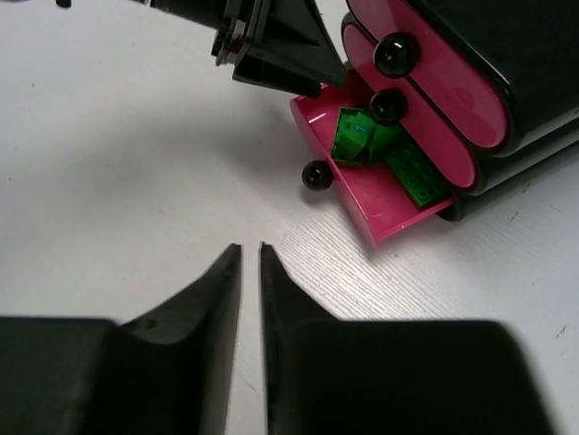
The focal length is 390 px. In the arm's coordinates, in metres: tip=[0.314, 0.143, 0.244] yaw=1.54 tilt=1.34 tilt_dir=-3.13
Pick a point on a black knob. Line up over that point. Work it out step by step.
Black knob: at (397, 54)
Where the gripper would land: (300, 337)
Error right in the picture ≈ 0.083 m
Error up in the picture ≈ 0.160 m
Picture right, in the arm's axes = (cos(yaw), sin(yaw)) = (cos(1.54), sin(1.54)) = (0.031, 1.000)
Picture up, in the arm's axes = (-sin(yaw), cos(yaw)) = (-1.000, 0.031)
Move = error right × picture right + error up × picture up = 0.083 × (0.031, 1.000) + 0.160 × (-1.000, 0.031) = (-0.157, 0.088) m
Goal = tip + move = (0.314, 0.143) + (-0.157, 0.088) = (0.157, 0.231) m
Length of the move = √((-0.157)² + 0.088²) = 0.180 m
Lined up already (within 0.02 m)? 0.180 ≥ 0.02, so no
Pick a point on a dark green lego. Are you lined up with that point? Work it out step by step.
Dark green lego: at (417, 174)
Where the gripper would land: (300, 337)
Error right in the picture ≈ 0.117 m
Error up in the picture ≈ 0.142 m
Picture right, in the arm's axes = (cos(yaw), sin(yaw)) = (cos(1.54), sin(1.54)) = (0.031, 1.000)
Picture up, in the arm's axes = (-sin(yaw), cos(yaw)) = (-1.000, 0.031)
Move = error right × picture right + error up × picture up = 0.117 × (0.031, 1.000) + 0.142 × (-1.000, 0.031) = (-0.138, 0.121) m
Goal = tip + move = (0.314, 0.143) + (-0.138, 0.121) = (0.176, 0.264) m
Length of the move = √((-0.138)² + 0.121²) = 0.184 m
Lined up (within 0.02 m)? 0.184 ≥ 0.02, so no
